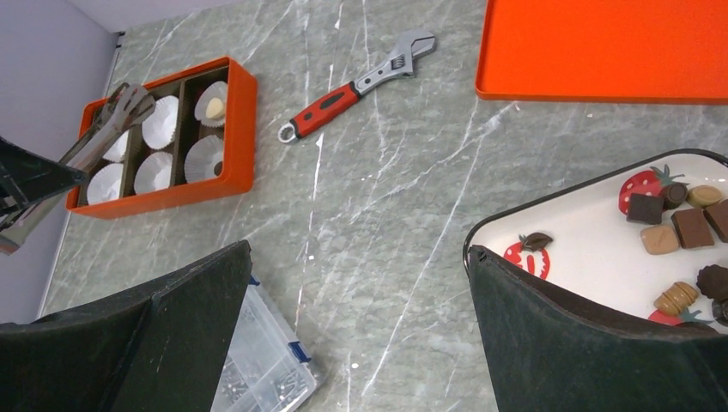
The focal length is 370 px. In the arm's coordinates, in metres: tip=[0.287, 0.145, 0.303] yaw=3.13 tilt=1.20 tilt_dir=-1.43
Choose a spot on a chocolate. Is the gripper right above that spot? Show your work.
Chocolate: pixel (688, 219)
Spot straight below the gripper: (463, 294)
Gap right in the image ~ 0.212 m
Gap up in the image ~ 0.062 m
Image right, in the arm's axes = (cos(yaw), sin(yaw)) = (cos(3.13), sin(3.13)) = (-1.000, 0.012)
Image up, in the arm's axes = (-sin(yaw), cos(yaw)) = (-0.012, -1.000)
Move = gap right * image right + gap up * image up = 0.212 * (-1.000, 0.012) + 0.062 * (-0.012, -1.000) = (-0.213, -0.059) m
New position = tip + move = (0.287, 0.145) + (-0.213, -0.059) = (0.074, 0.086) m
Length of the move = sqrt((-0.213)**2 + (-0.059)**2) = 0.221 m
Lined up (within 0.02 m)? 0.221 >= 0.02, so no
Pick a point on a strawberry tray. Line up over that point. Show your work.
Strawberry tray: pixel (595, 261)
Spot straight below the gripper: (463, 294)
Gap right in the image ~ 0.133 m
Gap up in the image ~ 0.030 m
Image right, in the arm's axes = (cos(yaw), sin(yaw)) = (cos(3.13), sin(3.13)) = (-1.000, 0.012)
Image up, in the arm's axes = (-sin(yaw), cos(yaw)) = (-0.012, -1.000)
Move = gap right * image right + gap up * image up = 0.133 * (-1.000, 0.012) + 0.030 * (-0.012, -1.000) = (-0.133, -0.028) m
New position = tip + move = (0.287, 0.145) + (-0.133, -0.028) = (0.154, 0.117) m
Length of the move = sqrt((-0.133)**2 + (-0.028)**2) = 0.136 m
Lined up to begin with (within 0.02 m)? 0.136 >= 0.02, so no
